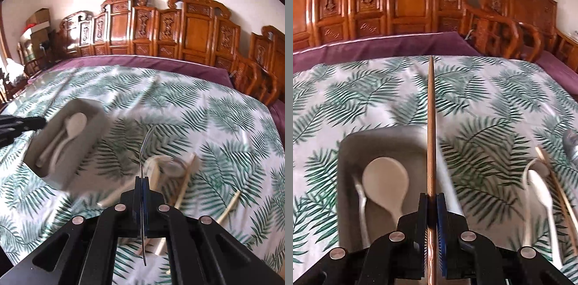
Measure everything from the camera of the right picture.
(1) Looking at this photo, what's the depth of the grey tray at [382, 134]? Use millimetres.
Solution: 244 mm.
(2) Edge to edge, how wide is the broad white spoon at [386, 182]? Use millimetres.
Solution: 62 mm.
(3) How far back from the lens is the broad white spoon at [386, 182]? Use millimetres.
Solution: 222 mm.
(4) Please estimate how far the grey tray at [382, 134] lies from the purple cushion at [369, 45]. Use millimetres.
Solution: 805 mm.
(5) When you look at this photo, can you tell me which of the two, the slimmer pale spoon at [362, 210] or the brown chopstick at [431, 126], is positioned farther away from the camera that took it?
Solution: The slimmer pale spoon.
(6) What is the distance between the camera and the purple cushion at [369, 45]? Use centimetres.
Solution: 81.7 cm.
